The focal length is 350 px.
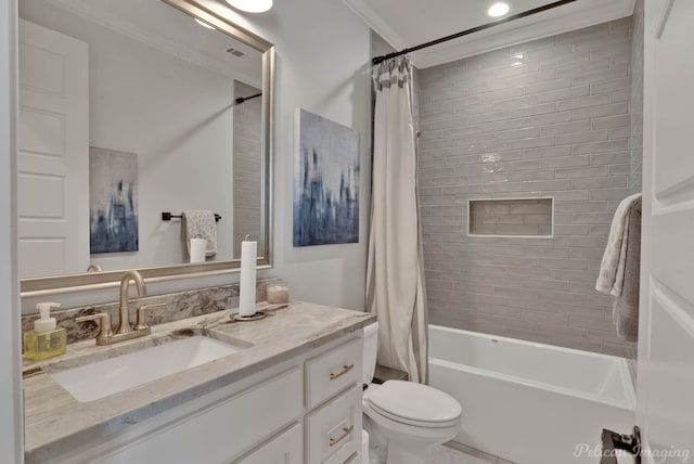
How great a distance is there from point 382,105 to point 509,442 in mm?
2171

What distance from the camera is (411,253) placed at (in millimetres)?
2225

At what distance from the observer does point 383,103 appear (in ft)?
7.50

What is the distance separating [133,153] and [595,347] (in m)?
2.91

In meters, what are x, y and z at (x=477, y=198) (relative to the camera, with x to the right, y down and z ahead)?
(1.06, -0.27, 2.81)

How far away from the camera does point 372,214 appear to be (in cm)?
235

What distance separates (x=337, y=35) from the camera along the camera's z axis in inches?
80.2

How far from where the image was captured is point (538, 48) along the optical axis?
2.56 meters

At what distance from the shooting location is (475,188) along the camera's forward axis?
2820 millimetres

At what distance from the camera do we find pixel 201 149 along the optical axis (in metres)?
1.36

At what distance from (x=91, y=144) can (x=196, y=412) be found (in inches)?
33.7

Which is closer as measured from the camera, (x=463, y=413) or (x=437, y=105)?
(x=463, y=413)

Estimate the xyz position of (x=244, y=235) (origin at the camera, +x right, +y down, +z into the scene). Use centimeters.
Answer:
(-45, 2, 154)

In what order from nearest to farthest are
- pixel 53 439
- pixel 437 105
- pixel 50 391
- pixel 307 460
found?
pixel 53 439, pixel 50 391, pixel 307 460, pixel 437 105

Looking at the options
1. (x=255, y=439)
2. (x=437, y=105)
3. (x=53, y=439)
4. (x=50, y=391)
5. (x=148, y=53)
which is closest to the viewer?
(x=53, y=439)

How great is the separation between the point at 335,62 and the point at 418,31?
881 mm

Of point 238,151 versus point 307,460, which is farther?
point 238,151

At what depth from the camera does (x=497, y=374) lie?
6.86 feet

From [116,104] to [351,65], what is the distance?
1.45 meters

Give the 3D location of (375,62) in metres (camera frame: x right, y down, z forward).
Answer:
(0.19, -1.14, 2.34)

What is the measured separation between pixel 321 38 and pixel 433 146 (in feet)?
4.75

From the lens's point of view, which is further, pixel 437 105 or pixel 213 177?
pixel 437 105

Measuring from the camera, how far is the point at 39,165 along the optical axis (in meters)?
0.96
